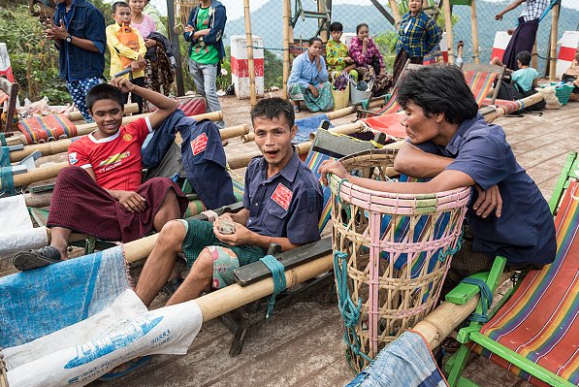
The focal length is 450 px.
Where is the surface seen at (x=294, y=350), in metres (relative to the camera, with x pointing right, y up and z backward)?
(0.02, -0.76, -2.16)

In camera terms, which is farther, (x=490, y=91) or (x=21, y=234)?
(x=490, y=91)

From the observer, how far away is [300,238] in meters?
2.18

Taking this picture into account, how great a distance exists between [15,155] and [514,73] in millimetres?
6978

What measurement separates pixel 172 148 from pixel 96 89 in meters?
0.61

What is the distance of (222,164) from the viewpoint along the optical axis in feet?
9.48

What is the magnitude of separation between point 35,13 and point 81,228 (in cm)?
288

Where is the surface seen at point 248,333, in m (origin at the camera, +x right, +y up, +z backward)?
(-0.20, -0.70, -2.24)

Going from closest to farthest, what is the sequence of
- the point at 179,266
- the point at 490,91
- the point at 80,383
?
the point at 80,383, the point at 179,266, the point at 490,91

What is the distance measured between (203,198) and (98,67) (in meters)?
2.38

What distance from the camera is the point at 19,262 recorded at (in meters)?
1.91

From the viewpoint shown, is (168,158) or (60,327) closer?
(60,327)

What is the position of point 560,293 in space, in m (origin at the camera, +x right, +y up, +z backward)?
(1.17, -0.43, -1.93)

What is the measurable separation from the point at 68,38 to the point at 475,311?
4.10 metres

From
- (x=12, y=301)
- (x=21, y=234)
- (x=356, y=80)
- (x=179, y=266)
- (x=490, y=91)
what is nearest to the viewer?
(x=12, y=301)

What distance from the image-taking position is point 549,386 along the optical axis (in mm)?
1646

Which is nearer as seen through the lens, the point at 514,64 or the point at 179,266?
the point at 179,266

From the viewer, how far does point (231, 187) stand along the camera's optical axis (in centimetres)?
295

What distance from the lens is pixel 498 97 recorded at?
6981mm

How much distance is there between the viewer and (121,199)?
2.64m

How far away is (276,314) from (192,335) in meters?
0.72

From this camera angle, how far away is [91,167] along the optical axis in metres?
2.90

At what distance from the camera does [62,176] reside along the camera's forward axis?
8.21 ft
